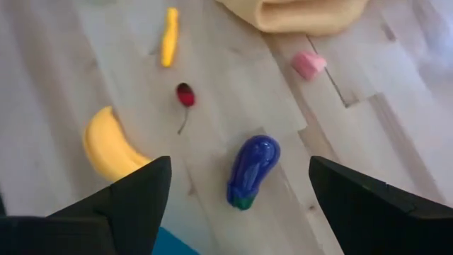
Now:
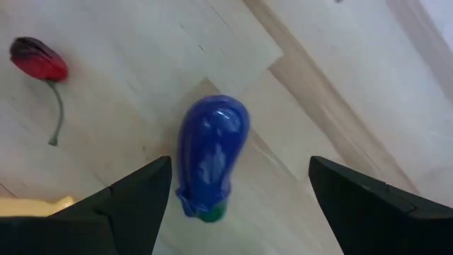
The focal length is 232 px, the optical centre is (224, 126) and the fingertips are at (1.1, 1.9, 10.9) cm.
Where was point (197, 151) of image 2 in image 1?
[248, 161]
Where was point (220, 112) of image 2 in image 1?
[266, 143]
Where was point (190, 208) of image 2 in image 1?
[230, 193]
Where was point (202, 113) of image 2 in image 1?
[256, 142]
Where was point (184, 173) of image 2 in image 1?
[236, 172]
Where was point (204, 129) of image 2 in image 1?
[255, 150]
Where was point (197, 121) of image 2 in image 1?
[252, 145]
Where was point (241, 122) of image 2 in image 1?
[275, 153]
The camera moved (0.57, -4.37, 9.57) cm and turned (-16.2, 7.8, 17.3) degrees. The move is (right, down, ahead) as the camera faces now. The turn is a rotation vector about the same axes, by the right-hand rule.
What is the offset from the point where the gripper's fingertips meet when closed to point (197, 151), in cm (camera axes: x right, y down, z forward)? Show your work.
Same point in image 1: (248, 161)
Lens distortion: small
Without the rotation = (248, 161) rotated by (16.2, -7.8, -17.3) degrees = (216, 92)
Disparity in y = 92 - 151 = -59 px
Pixels from centre = 92 - 126 = -34 px
Depth = (focal length × move down - pixels from centre × move ahead) / disparity = (232 × (-4.37) - (-34) × 9.57) / (-59) = (-1013.84 - (-325.38)) / (-59) = -688.46 / (-59) = 11.7 cm
Right of the camera = (x - centre x) × depth / focal length = (197 - 224) × 11.7 / 232 = -1.4 cm
Down from the camera = (y - centre y) × depth / focal length = (151 - 126) × 11.7 / 232 = 1.3 cm
Offset = (right, down, depth) - fingertips = (-1.4, 1.3, 11.7) - (1.1, 1.9, 10.9) = (-2.5, -0.6, 0.8) cm
Between the fingers? maybe
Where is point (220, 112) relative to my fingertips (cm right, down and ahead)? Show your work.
Same point in image 1: (266, 143)
Lens distortion: small
Without the rotation = (266, 143) rotated by (16.2, -7.8, -17.3) degrees = (228, 69)
Disparity in y = 69 - 112 = -43 px
Pixels from centre = 69 - 126 = -57 px
Depth = (focal length × move down - pixels from centre × move ahead) / disparity = (232 × (-4.37) - (-57) × 9.57) / (-43) = (-1013.84 - (-545.49)) / (-43) = -468.35 / (-43) = 10.9 cm
Right of the camera = (x - centre x) × depth / focal length = (220 - 224) × 10.9 / 232 = -0.2 cm
Down from the camera = (y - centre y) × depth / focal length = (112 - 126) × 10.9 / 232 = -0.7 cm
Offset = (right, down, depth) - fingertips = (-0.2, -0.7, 10.9) - (1.1, 1.9, 10.9) = (-1.3, -2.6, 0.0) cm
Between the fingers? no
